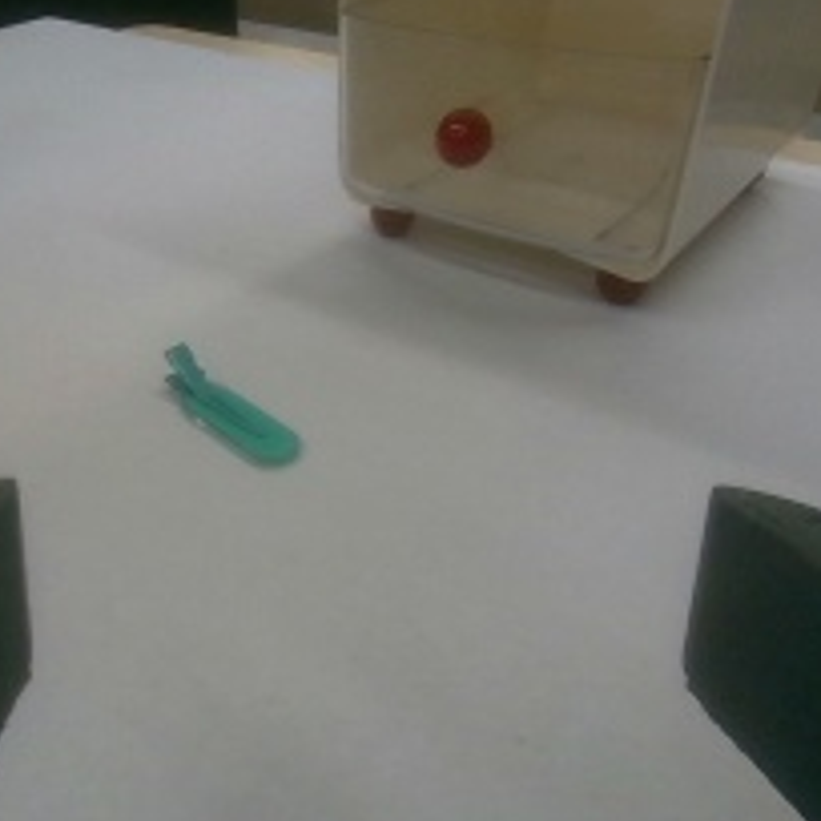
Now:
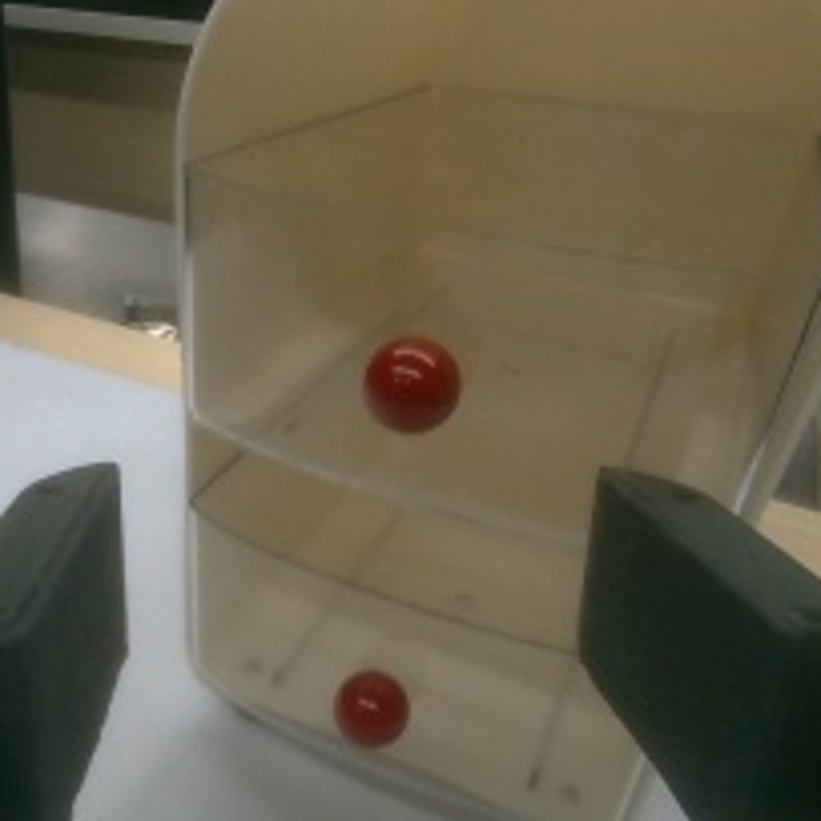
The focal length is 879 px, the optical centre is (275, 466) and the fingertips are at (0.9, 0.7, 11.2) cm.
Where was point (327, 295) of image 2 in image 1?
out of view
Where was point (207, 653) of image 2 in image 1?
[354, 165]
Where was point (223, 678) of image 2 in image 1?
[366, 181]
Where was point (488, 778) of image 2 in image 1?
[565, 235]
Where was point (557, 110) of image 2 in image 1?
out of view
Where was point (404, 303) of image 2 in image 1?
out of view
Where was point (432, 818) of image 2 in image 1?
[523, 290]
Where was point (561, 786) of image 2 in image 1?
[624, 245]
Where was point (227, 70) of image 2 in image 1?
out of view
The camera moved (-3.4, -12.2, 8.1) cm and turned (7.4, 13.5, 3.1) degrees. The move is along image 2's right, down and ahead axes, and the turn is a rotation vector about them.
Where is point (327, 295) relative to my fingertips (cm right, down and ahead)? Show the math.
Same point in image 1: out of view, so can't triangulate
Depth ~ 26.2 cm
Right of the camera = (x - centre x) * depth / focal length = (327 - 275) * 26.2 / 879 = 1.5 cm
Down from the camera = (y - centre y) * depth / focal length = (295 - 466) * 26.2 / 879 = -5.1 cm
Offset = (right, down, depth) - fingertips = (1.5, -5.1, 26.2) - (0.9, 0.7, 11.2) = (0.6, -5.8, 15.0) cm
Would the fingertips close on that exact spot? no
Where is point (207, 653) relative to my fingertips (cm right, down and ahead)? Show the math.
Same point in image 1: (354, 165)
Lens distortion: small
Corrected for the turn = (354, 165) rotated by (-7.4, -13.5, -3.1) degrees = (133, 287)
Parallax in y = 287 - 653 = -366 px
Pixels from centre = 287 - 466 = -179 px
Depth = (focal length * move down - pixels from centre * move ahead) / parallax = (879 * (-12.2) - (-179) * 8.1) / (-366) = (-10723.8 - (-1449.9)) / (-366) = -9273.9 / (-366) = 25.3 cm
Right of the camera = (x - centre x) * depth / focal length = (207 - 275) * 25.3 / 879 = -2.0 cm
Down from the camera = (y - centre y) * depth / focal length = (653 - 466) * 25.3 / 879 = 5.4 cm
Offset = (right, down, depth) - fingertips = (-2.0, 5.4, 25.3) - (0.9, 0.7, 11.2) = (-2.9, 4.7, 14.1) cm
Would the fingertips close on that exact spot? no
